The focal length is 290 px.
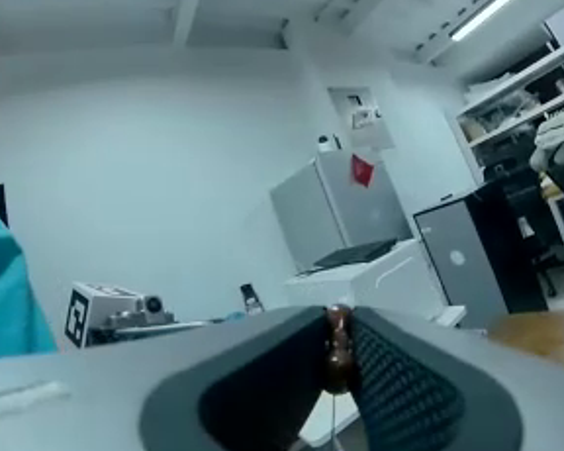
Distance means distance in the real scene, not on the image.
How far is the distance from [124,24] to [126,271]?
5.414 ft

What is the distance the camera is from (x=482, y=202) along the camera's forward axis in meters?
1.289

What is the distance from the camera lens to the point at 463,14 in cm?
214.1

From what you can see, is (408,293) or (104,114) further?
(104,114)

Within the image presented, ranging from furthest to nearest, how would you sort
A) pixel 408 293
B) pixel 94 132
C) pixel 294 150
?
1. pixel 294 150
2. pixel 94 132
3. pixel 408 293

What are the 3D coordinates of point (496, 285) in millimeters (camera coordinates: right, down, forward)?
(1017, 340, 1223)

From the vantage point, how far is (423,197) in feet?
7.450

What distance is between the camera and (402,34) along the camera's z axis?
237.3 cm

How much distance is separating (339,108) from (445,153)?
1.247m

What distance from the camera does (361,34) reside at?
232.5 centimetres

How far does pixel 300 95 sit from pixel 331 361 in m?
2.318

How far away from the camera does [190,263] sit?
1.716m

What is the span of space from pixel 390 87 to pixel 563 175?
171.3 centimetres

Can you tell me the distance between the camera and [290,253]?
1.927 meters

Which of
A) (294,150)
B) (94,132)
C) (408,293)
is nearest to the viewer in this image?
(408,293)

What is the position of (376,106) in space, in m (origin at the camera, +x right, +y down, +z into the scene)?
(0.781, -0.989, 2.254)

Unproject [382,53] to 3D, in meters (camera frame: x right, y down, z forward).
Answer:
(0.942, -1.663, 2.442)

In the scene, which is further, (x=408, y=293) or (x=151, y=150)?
(x=151, y=150)

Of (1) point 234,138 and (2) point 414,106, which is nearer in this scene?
(1) point 234,138

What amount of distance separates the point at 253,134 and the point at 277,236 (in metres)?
0.703

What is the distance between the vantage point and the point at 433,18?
218.5cm

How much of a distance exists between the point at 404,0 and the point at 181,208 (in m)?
2.467

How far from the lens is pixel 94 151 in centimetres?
161.4
